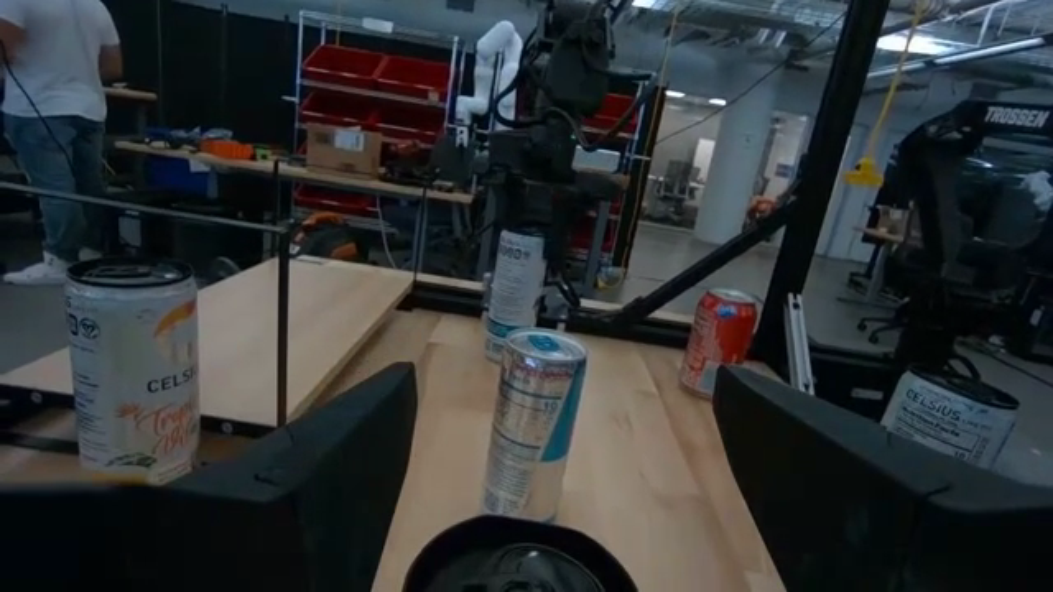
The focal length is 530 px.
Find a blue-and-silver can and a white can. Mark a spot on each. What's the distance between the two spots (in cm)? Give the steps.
Blue-and-silver can: pixel (543, 360), depth ~ 31.2 cm
White can: pixel (129, 295), depth ~ 26.1 cm
Gap across the image ~ 21.0 cm
Depth gap = 31.2 - 26.1 = 5.1 cm
Straight-line distance = sqrt(gap across the image**2 + depth gap**2) = sqrt(21.0**2 + 5.1**2) = 21.6 cm
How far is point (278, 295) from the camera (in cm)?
32.9
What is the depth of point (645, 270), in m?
3.93
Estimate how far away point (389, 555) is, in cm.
32.1
